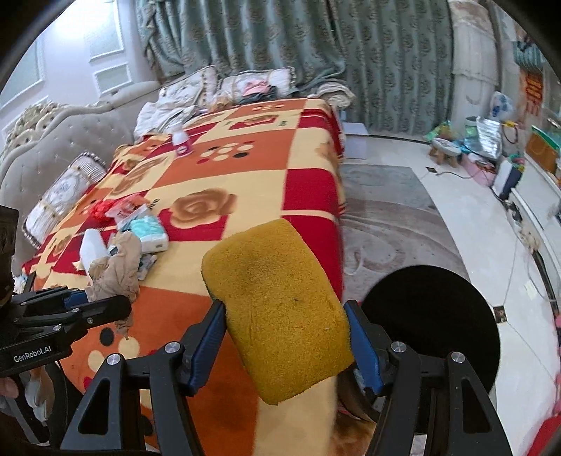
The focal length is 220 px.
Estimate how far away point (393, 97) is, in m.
1.426
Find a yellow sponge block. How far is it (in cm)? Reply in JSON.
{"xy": [277, 309], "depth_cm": 10.1}
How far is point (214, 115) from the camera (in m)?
0.884
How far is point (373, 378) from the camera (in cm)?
6.4
